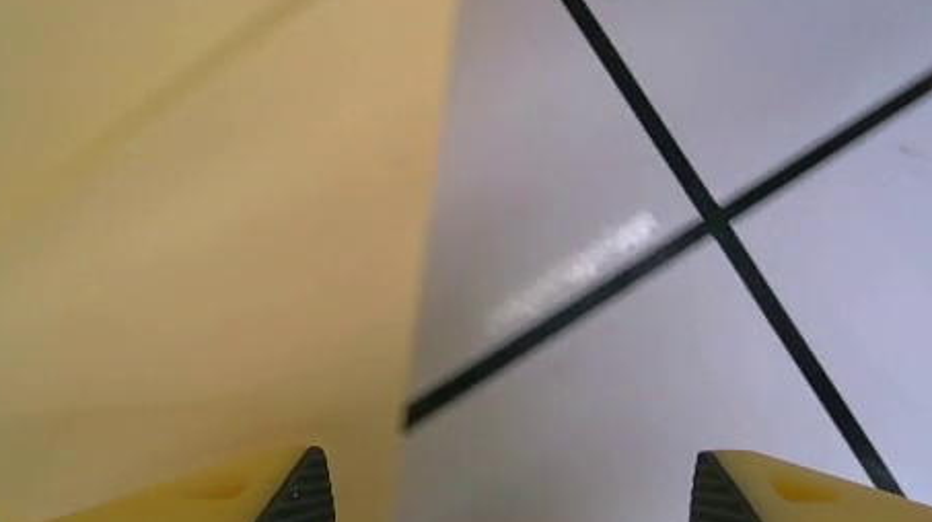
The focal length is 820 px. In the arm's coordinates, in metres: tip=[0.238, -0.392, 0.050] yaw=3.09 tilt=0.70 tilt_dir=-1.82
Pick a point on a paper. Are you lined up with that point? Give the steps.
Paper: at (157, 105)
Going straight down, the gripper lands at: (470, 452)
Error right in the image: about -0.054 m
Error up in the image: about 0.058 m
Image right, in the arm's axes = (cos(yaw), sin(yaw)) = (cos(3.09), sin(3.09)) = (-0.999, 0.052)
Image up, in the arm's axes = (-sin(yaw), cos(yaw)) = (-0.052, -0.999)
Move = error right * image right + error up * image up = -0.054 * (-0.999, 0.052) + 0.058 * (-0.052, -0.999) = (0.051, -0.061) m
Goal = tip + move = (0.238, -0.392) + (0.051, -0.061) = (0.289, -0.453) m
Length of the move = sqrt(0.051^2 + (-0.061)^2) = 0.080 m
Lined up (within 0.02 m)? 0.080 >= 0.02, so no
